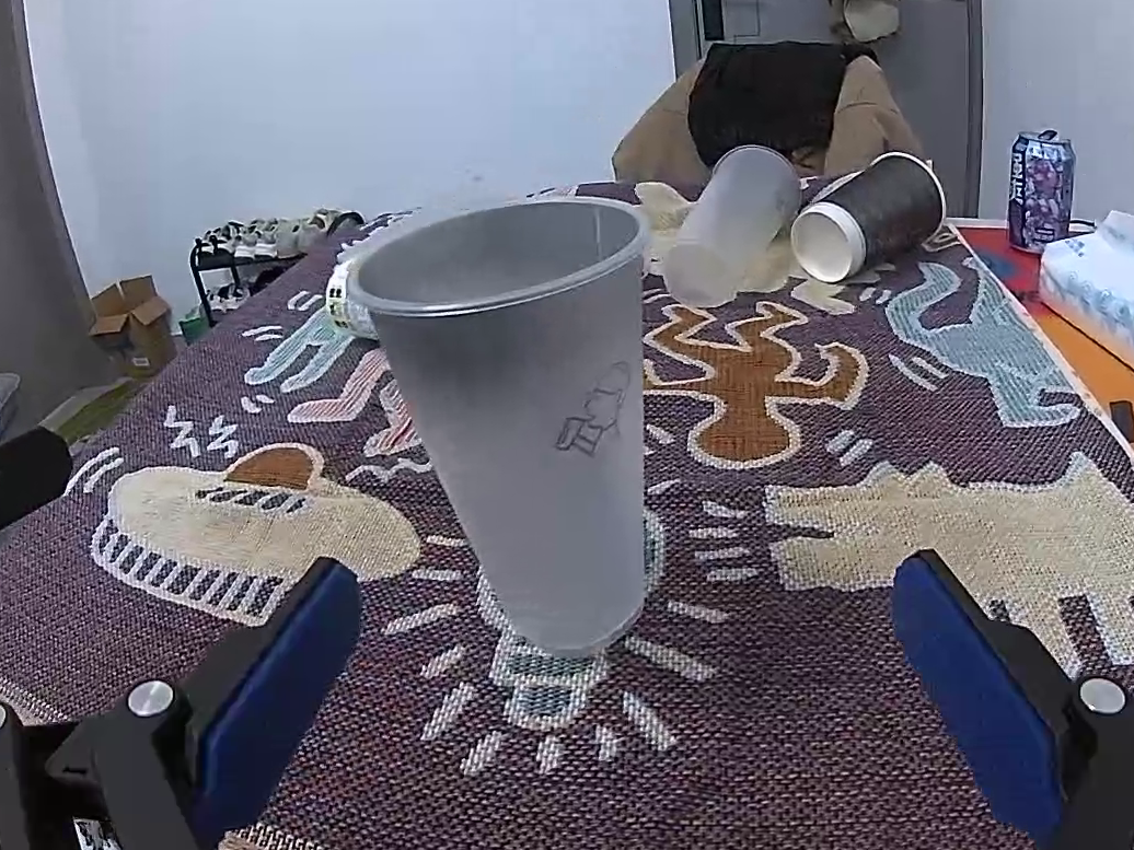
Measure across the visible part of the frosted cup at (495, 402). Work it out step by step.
Actual size ≈ 13.5 cm
Edges: (493, 595), (498, 207)
Size in the image = √((498 − 493)² + (595 − 207)²) = 388 px
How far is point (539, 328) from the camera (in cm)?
16.0
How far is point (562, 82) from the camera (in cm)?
180.7
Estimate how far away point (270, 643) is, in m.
0.08
